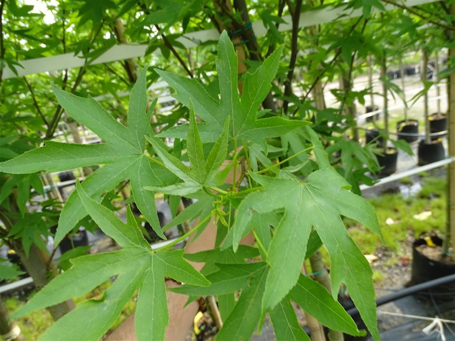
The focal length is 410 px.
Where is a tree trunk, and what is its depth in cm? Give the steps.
Position in the image: (42, 274)
Opposite edges: (20, 239), (64, 314)
Apparent size = sqrt((64 - 20)^2 + (314 - 239)^2) = 87 px
True size: about 24.8 cm
Distance = focal length * true size / apparent size = 410 * 24.8 / 87 = 116.9 cm
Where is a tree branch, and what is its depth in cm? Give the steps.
Position in the image: (73, 88)
Opposite edges: (46, 138), (103, 19)
Apparent size = sqrt((103 - 46)^2 + (138 - 19)^2) = 132 px
True size: about 38.2 cm
Distance = focal length * true size / apparent size = 410 * 38.2 / 132 = 118.7 cm
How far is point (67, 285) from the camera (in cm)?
68.8
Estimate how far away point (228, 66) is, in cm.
77.2
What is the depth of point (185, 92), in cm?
78.8
